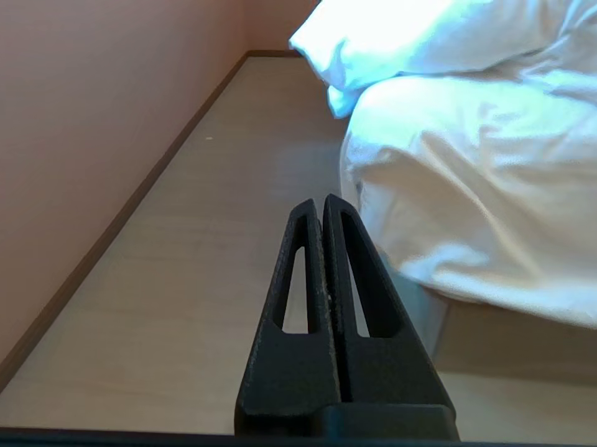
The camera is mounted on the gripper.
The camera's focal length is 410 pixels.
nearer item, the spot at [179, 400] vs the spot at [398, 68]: spot at [398, 68]
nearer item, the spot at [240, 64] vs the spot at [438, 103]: spot at [438, 103]
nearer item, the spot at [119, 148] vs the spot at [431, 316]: spot at [431, 316]
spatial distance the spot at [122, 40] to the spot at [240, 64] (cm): 115.5
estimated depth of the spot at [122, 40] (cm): 116.0
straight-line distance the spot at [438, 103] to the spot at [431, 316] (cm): 44.9
